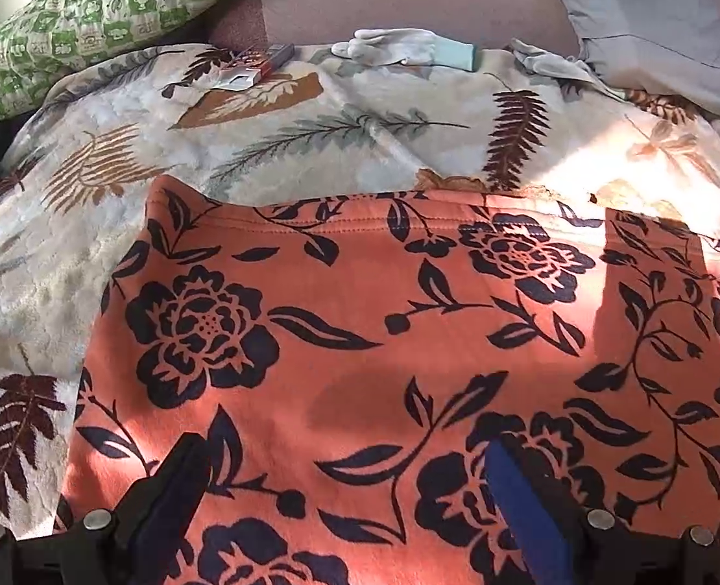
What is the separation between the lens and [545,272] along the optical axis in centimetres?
19.7

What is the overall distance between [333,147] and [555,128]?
0.760ft

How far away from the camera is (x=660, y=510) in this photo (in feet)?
0.362

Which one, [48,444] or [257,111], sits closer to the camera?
[48,444]

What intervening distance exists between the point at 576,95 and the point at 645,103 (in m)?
0.120

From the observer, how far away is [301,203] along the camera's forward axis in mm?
239

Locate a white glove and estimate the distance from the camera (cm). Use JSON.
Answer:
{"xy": [390, 45], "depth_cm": 43.5}

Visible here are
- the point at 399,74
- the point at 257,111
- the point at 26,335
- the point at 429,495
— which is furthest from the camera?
the point at 399,74

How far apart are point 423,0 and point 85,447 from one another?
592 millimetres

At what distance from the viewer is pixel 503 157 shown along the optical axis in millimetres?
312

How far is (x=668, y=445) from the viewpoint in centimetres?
13.0

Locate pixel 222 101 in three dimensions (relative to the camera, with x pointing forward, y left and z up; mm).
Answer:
(382, 147, 212)

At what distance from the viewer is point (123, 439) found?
0.137 m

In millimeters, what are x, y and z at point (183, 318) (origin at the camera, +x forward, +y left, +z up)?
(178, 85, -11)

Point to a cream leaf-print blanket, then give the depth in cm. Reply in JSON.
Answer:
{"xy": [280, 137], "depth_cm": 32.7}

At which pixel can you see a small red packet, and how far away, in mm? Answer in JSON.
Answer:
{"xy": [257, 67], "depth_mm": 408}

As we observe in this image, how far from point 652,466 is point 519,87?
42.4 cm

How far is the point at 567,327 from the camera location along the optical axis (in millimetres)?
172

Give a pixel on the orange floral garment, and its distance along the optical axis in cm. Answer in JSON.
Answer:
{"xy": [409, 352], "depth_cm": 16.8}

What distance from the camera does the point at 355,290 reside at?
191 mm

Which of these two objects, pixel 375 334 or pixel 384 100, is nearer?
pixel 375 334
